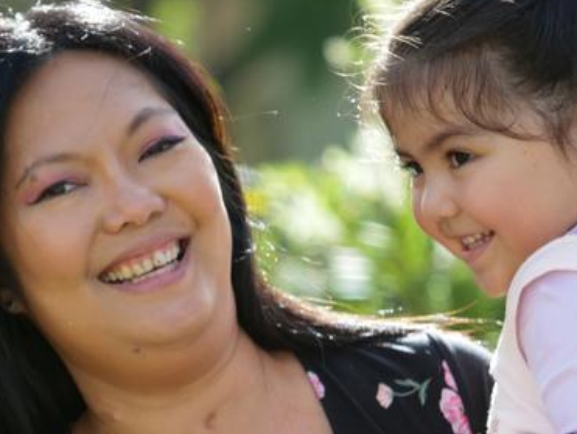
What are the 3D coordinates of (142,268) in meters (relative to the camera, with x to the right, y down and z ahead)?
(-0.23, 0.08, 5.97)

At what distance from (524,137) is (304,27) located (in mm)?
23833

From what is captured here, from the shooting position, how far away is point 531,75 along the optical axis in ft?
16.7

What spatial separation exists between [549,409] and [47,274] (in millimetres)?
1366

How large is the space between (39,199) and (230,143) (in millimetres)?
827

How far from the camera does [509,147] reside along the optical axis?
5086 mm

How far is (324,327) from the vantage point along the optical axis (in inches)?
262

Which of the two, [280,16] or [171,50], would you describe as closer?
[171,50]

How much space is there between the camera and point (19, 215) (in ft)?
19.9

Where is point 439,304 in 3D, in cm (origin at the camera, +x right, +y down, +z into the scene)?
(35, 20, 879)

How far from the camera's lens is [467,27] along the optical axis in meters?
5.17

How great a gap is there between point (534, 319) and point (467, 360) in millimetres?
1620

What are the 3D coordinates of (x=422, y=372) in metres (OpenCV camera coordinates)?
(0.23, 0.27, 6.48)

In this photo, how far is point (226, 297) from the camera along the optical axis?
20.5 ft

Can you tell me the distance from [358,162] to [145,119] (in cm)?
360

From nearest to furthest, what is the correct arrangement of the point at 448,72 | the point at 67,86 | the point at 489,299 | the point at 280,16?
the point at 448,72 < the point at 67,86 < the point at 489,299 < the point at 280,16

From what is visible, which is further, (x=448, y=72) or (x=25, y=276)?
(x=25, y=276)

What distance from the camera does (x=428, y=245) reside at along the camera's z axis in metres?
8.87

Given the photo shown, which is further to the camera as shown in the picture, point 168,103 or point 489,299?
point 489,299

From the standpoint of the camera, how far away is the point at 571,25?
202 inches

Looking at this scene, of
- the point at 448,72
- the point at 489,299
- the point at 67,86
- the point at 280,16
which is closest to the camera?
the point at 448,72

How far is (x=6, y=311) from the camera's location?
644 centimetres

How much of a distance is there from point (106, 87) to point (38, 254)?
33 cm
